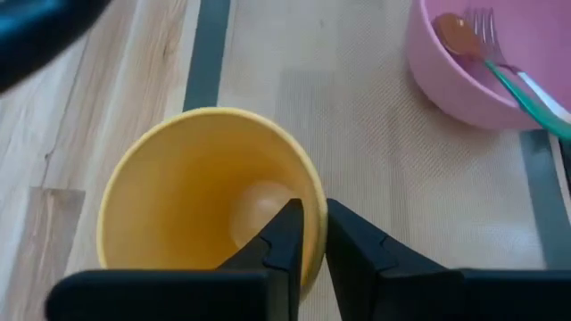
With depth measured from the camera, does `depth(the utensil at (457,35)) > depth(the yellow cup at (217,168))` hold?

yes

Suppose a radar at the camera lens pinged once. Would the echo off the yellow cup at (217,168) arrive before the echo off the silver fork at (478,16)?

yes

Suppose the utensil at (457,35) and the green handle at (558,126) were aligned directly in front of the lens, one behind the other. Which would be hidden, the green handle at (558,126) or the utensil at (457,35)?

the utensil

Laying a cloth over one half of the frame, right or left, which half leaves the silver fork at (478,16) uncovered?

left

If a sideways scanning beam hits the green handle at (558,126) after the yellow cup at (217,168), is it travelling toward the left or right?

right

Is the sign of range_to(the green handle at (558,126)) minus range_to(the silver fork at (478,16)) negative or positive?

negative

